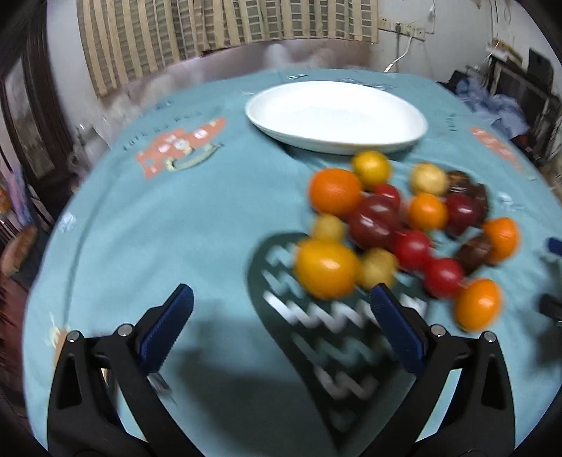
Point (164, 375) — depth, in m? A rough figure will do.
0.10
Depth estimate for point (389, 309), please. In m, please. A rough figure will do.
0.08
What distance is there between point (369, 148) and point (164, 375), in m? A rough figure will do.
0.26
